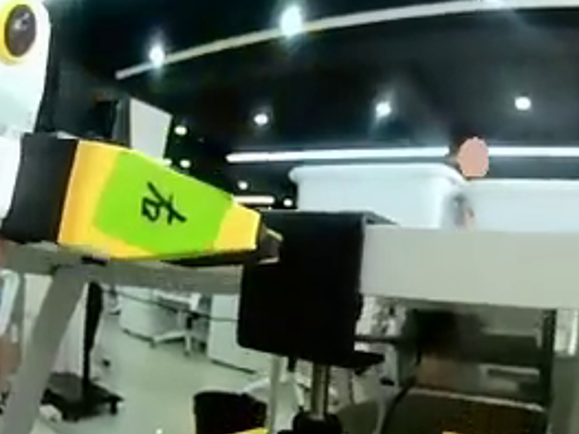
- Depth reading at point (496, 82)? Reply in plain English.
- Approximately 3.96 m.
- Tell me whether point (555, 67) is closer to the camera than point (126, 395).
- no
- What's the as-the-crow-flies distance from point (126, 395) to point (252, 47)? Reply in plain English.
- The distance is about 3.37 m.
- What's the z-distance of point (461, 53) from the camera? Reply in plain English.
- Roughly 3.70 m.
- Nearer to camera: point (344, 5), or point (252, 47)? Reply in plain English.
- Closer: point (344, 5)
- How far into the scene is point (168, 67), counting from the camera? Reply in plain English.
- Roughly 4.95 m.
